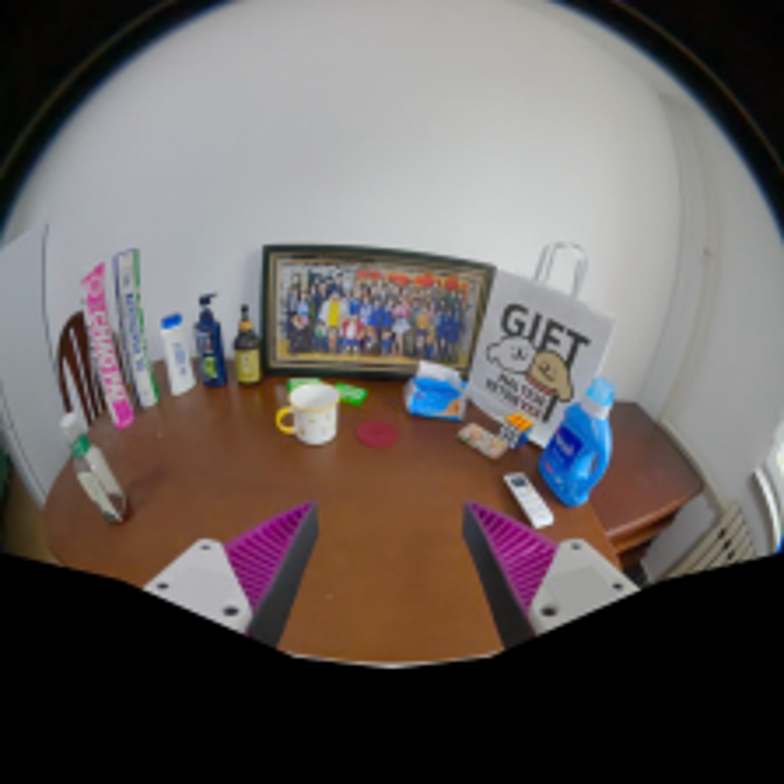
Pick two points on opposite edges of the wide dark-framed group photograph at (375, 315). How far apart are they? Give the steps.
Real size ≈ 32.8 cm
Edge pixels: (374, 376), (378, 250)
Size in the image = √((378 − 374)² + (376 − 250)²) = 126 px
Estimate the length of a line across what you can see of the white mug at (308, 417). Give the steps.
Real size ≈ 11.1 cm
Edge pixels: (308, 386), (308, 442)
Size in the image = 442 − 386 = 56 px
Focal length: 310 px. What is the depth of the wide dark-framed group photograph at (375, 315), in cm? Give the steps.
Depth = focal length × real size / size in the image = 310 × 32.8 / 126 = 80.7 cm
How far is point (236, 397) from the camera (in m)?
0.672
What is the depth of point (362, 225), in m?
0.700
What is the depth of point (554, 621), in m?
0.053
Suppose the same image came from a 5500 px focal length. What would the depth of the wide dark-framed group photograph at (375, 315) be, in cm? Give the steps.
Depth = focal length × real size / size in the image = 5500 × 32.8 / 126 = 1431.7 cm
